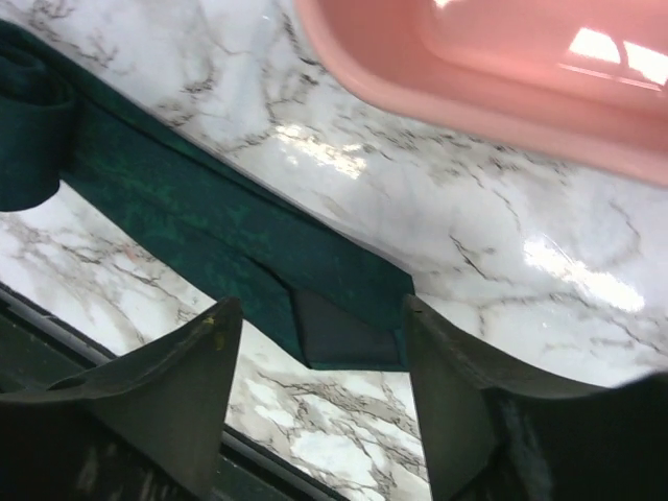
Any idea how far the surface at column 588, row 96 is from the surface at column 328, row 273?
Options: 0.123m | 0.033m | 0.238m | 0.064m
0.123m
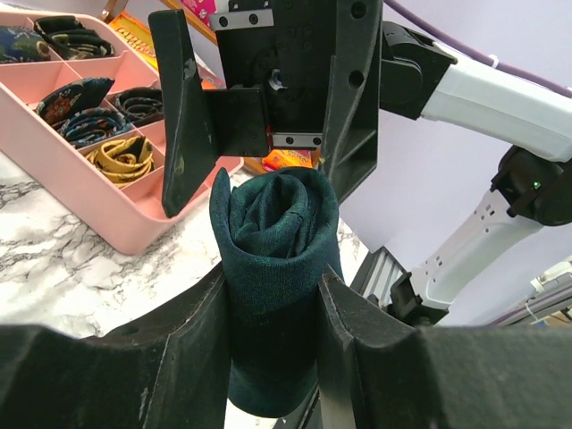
Any idea how far the surface at column 430, row 108 is from the surface at column 11, row 129?
Options: 0.053m | 0.408m | 0.207m | 0.105m
0.408m
